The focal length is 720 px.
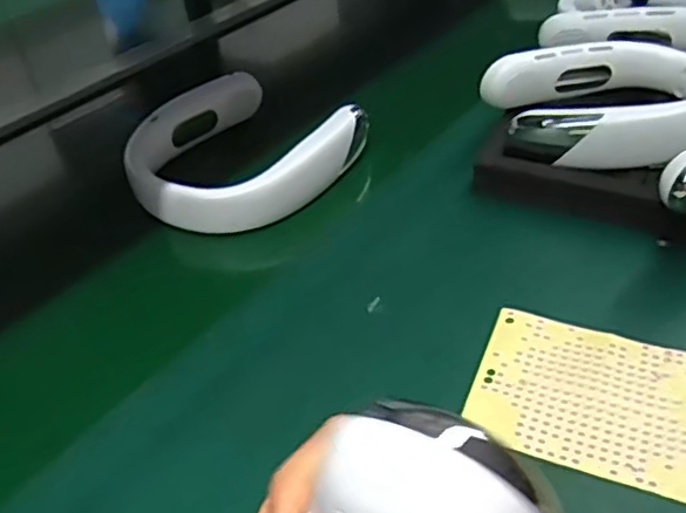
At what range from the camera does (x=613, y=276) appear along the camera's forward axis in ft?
1.892

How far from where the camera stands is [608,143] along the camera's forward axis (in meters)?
0.563

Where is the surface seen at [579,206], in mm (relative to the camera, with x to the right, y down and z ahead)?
(191, -40, 574)

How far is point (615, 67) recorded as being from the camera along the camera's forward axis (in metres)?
0.699

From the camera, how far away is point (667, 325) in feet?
1.849

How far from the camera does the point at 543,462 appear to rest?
1.345 feet

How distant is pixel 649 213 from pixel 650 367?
14.2 cm

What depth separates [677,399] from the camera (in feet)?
1.428

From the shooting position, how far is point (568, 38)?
2.345ft

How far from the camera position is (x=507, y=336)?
0.487 m

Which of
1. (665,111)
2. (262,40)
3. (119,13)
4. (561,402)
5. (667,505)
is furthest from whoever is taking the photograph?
(262,40)

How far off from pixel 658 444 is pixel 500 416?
0.092 metres

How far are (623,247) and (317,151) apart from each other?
0.267 m

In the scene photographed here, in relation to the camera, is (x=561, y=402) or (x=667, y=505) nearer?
(x=667, y=505)

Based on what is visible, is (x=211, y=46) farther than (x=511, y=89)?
Yes

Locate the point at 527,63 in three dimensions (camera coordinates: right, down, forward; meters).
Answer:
(0.163, -0.171, 0.630)

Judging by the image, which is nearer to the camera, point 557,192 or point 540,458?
point 540,458

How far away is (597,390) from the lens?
0.448 metres

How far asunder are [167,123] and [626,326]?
455mm

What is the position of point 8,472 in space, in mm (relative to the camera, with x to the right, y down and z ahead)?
(-244, 158, 528)

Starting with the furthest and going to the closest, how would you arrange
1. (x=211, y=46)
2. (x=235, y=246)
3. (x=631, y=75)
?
(x=211, y=46), (x=631, y=75), (x=235, y=246)

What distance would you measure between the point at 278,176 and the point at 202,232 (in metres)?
0.080

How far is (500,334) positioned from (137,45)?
7.009 feet
